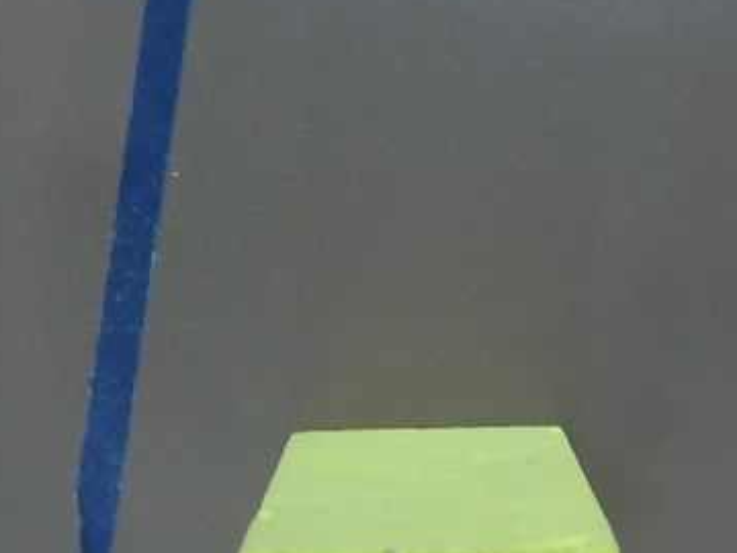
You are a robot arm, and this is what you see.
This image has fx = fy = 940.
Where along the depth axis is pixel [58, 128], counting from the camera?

0.210 meters

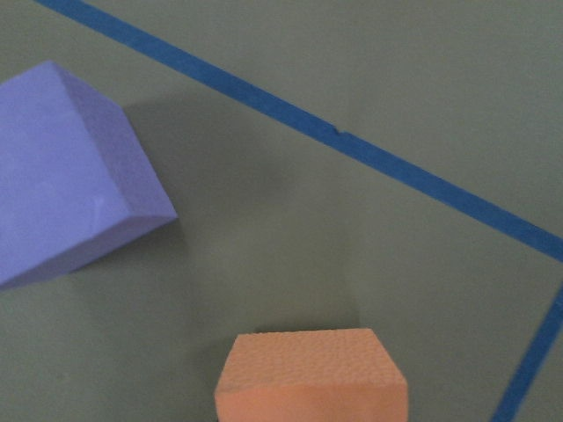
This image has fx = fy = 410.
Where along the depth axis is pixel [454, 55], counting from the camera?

0.190 meters

